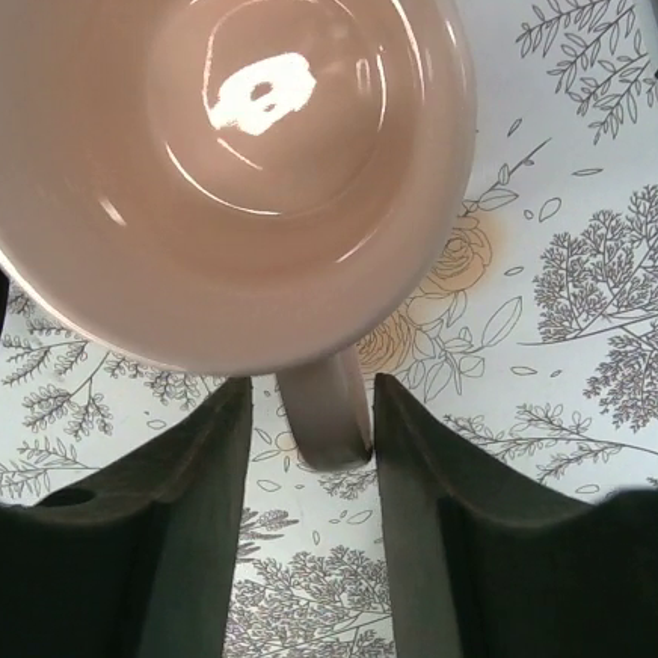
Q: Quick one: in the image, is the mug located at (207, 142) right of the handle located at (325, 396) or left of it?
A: left
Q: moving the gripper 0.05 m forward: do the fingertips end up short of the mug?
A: no
